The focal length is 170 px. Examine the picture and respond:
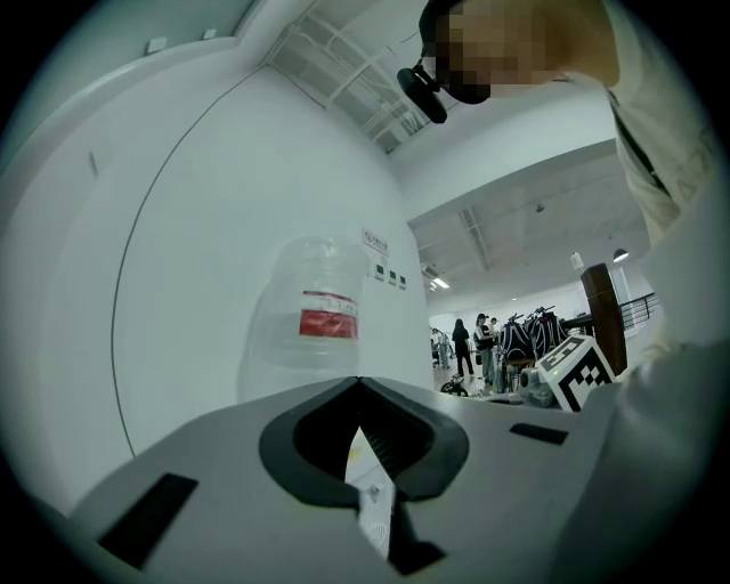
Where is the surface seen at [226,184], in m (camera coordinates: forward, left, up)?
(0.466, 0.508, 0.397)

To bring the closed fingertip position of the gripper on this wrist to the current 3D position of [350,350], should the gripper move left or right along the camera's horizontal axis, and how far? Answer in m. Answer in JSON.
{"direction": "left", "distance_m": 0.045}

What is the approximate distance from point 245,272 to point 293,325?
298mm

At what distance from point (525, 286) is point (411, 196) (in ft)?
19.014

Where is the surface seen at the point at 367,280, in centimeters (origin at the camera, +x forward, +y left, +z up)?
(95.8, -1.5, 6.8)

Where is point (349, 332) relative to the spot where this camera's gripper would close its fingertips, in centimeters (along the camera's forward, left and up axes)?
(30.9, 4.7, -4.7)

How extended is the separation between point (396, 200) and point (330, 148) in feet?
2.868

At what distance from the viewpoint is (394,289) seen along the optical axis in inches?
45.44

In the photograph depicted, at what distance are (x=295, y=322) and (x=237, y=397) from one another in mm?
311

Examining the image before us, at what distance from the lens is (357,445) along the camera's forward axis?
31.2 cm

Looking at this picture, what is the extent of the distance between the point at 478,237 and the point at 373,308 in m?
4.653

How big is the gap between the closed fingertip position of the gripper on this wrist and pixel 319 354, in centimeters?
28.4

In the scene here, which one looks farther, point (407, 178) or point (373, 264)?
point (407, 178)

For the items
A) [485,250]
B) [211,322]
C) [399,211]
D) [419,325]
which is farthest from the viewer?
[485,250]

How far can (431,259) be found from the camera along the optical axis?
5.173 m

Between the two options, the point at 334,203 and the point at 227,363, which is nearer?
the point at 227,363

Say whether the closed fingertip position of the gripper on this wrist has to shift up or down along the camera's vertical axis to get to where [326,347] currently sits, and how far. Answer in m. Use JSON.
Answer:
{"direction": "down", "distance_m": 0.069}

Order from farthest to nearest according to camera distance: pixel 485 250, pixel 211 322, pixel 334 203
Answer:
pixel 485 250 > pixel 334 203 > pixel 211 322

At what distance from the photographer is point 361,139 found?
1477 mm

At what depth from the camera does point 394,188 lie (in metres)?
1.716

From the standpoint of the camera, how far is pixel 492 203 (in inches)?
117.22

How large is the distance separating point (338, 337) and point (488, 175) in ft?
5.760

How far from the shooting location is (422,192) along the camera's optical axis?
163.0 cm

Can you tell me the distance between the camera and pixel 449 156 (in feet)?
4.709

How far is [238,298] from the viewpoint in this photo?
0.453 metres

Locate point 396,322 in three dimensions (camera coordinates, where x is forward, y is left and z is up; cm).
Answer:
(108.1, -20.0, -19.3)

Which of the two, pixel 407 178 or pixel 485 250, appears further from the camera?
pixel 485 250
